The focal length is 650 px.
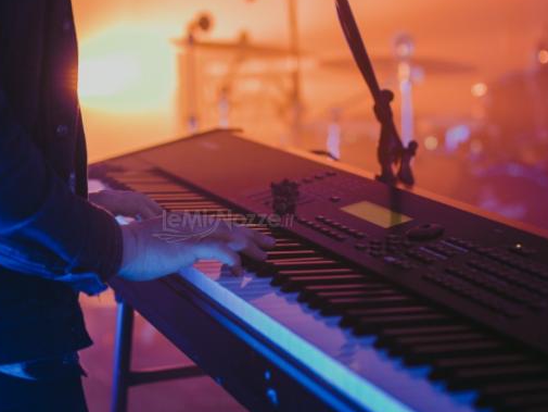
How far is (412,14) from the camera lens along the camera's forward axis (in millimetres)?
5562

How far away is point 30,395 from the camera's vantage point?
937 millimetres

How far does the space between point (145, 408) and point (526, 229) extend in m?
2.23

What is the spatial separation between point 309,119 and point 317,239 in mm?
4658

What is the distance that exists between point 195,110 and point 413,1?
7.27 feet

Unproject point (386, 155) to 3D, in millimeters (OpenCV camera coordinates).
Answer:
(246, -109, 1455)

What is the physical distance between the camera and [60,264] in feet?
2.86

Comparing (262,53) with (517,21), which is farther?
(517,21)

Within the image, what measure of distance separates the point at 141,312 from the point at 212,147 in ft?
2.08

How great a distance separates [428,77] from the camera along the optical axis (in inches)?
229

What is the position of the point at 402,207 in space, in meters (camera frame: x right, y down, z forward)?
(0.24, 0.00, 1.26)

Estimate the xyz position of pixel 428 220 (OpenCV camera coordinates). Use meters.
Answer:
(0.27, 0.03, 1.19)

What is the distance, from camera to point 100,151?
5730mm

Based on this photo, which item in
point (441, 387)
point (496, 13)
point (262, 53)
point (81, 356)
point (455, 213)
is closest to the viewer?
point (441, 387)

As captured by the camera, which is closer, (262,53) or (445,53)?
(262,53)

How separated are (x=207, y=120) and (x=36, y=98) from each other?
13.2 ft

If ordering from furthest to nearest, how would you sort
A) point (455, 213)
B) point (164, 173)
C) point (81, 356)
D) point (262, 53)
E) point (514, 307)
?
point (262, 53), point (81, 356), point (164, 173), point (455, 213), point (514, 307)

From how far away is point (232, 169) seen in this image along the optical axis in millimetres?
1671

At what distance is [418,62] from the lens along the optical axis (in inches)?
190

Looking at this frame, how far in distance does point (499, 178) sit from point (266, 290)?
3.57 m

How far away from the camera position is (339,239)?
117 centimetres

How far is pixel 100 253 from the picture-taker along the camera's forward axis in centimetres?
90

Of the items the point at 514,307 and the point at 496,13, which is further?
the point at 496,13
